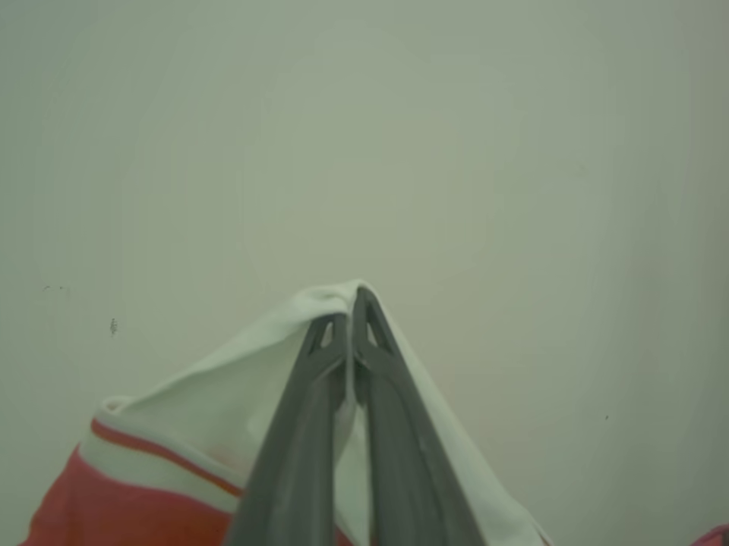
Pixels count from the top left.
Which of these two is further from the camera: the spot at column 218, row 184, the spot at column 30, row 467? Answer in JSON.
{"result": "spot at column 218, row 184"}
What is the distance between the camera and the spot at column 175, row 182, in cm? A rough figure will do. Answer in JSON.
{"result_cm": 30}
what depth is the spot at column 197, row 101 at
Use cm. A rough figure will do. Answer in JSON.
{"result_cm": 32}
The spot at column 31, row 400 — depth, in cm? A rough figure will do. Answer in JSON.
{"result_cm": 19}
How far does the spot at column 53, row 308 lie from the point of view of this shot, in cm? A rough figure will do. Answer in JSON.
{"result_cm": 20}
